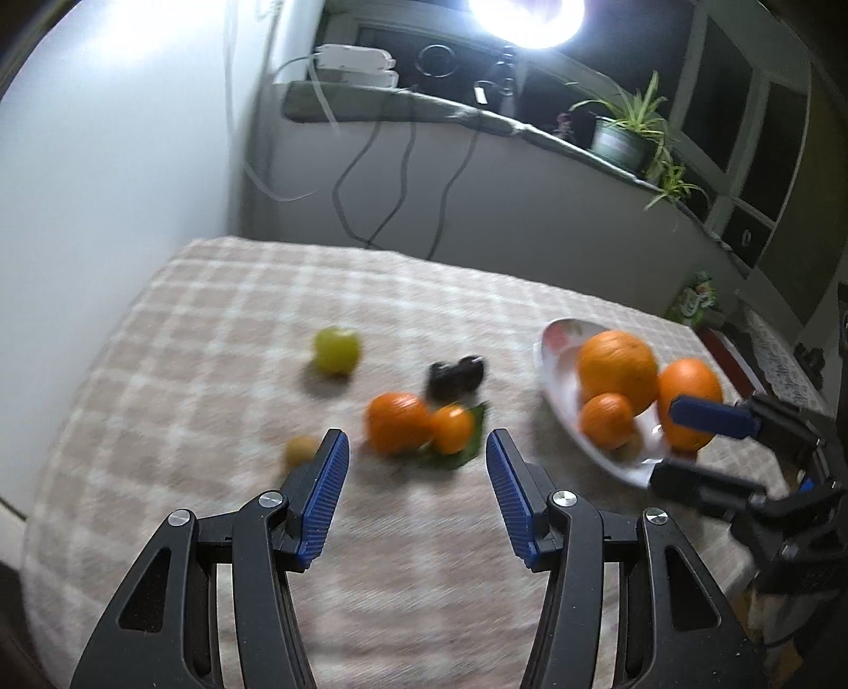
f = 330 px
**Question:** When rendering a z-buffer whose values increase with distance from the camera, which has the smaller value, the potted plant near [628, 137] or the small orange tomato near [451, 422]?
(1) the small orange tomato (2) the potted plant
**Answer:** 1

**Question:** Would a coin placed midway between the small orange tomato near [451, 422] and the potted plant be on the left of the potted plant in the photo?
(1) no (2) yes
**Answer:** 2

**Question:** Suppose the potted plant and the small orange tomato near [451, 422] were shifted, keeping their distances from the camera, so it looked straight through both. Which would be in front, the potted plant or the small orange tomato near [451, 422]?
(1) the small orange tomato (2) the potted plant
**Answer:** 1

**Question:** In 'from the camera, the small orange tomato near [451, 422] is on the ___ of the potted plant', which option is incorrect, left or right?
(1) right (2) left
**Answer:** 1

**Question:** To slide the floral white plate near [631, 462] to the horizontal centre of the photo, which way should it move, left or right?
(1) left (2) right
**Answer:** 1

